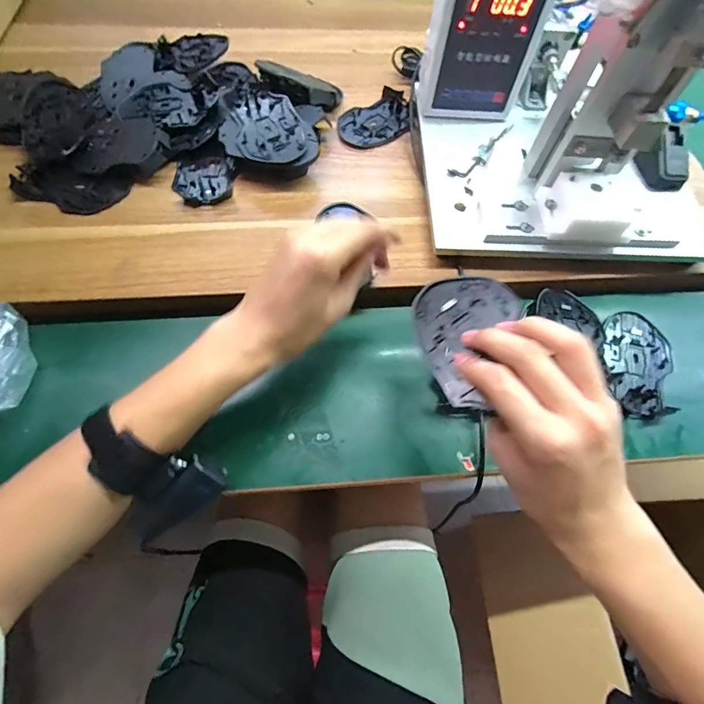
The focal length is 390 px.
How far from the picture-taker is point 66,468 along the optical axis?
0.26 metres

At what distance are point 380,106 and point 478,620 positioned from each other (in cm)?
81.3

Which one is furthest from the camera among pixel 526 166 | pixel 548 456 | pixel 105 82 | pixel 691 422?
pixel 105 82

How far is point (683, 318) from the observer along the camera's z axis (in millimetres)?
432

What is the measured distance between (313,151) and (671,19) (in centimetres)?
31.1

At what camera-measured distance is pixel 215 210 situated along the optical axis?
0.43 metres

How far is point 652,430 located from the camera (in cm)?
37.5

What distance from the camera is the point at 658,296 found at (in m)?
0.44

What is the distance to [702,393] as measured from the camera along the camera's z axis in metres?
0.41

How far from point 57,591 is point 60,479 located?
838 mm

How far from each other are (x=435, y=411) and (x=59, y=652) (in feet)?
3.35

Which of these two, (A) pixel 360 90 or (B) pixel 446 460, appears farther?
(A) pixel 360 90

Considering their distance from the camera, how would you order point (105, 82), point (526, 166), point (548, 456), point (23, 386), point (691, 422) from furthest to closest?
point (105, 82)
point (526, 166)
point (691, 422)
point (23, 386)
point (548, 456)

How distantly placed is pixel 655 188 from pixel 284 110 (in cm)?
42.7

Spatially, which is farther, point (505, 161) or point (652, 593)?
point (505, 161)

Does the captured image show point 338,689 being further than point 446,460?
Yes

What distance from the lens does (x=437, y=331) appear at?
0.960 ft

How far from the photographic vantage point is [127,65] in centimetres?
50.0

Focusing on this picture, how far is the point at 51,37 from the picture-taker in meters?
0.56

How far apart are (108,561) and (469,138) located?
110.3 centimetres

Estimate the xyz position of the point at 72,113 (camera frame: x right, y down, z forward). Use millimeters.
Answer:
(-327, -280, 457)

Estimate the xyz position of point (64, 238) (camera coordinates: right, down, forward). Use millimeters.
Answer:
(-285, -112, 388)

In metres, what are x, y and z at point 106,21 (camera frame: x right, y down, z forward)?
(-0.365, -0.492, 0.581)
